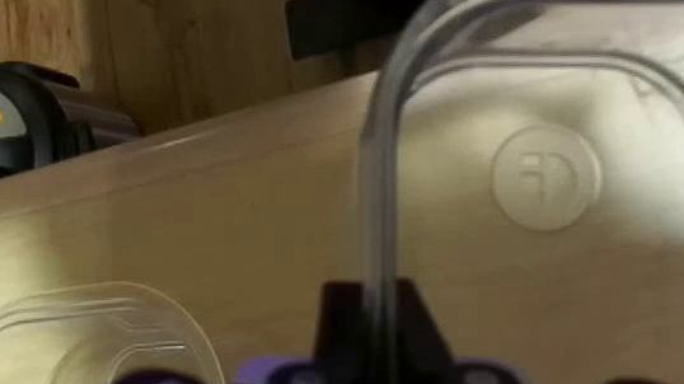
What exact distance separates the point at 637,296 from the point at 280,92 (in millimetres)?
975

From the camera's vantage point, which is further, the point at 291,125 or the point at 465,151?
the point at 291,125

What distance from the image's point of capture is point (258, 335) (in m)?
0.405

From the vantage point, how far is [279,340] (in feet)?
1.315

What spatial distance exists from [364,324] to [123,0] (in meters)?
1.328

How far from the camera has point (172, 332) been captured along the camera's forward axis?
42.3cm

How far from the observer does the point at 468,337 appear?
367 millimetres

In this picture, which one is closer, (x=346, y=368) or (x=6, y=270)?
(x=346, y=368)

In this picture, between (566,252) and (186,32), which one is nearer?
(566,252)

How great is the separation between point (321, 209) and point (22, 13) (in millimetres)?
1235

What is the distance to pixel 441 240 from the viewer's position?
37.1cm

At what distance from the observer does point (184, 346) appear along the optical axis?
1.372ft

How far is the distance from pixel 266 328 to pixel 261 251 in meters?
0.034

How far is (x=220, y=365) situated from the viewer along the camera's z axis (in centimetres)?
41.0

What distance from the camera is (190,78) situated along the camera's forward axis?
1.342 metres

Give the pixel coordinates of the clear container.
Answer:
(651, 218)

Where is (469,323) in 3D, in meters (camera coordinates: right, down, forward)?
(0.048, 0.051, 0.367)

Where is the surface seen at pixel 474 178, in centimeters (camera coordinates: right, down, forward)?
(4.9, -0.5, 36.6)
